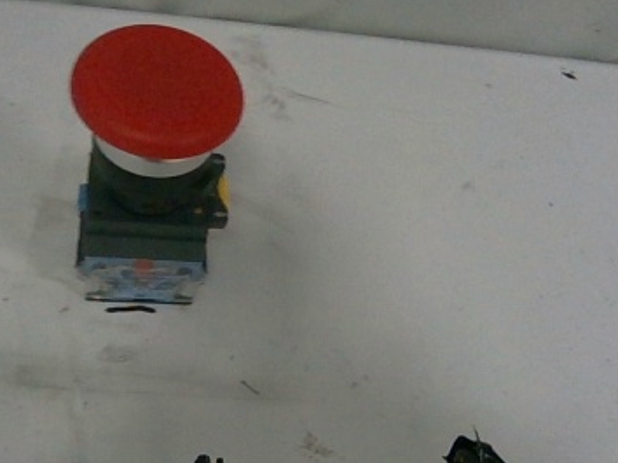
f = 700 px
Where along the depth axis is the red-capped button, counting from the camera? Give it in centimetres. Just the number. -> 15.0
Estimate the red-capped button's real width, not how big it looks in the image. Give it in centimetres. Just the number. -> 3.7
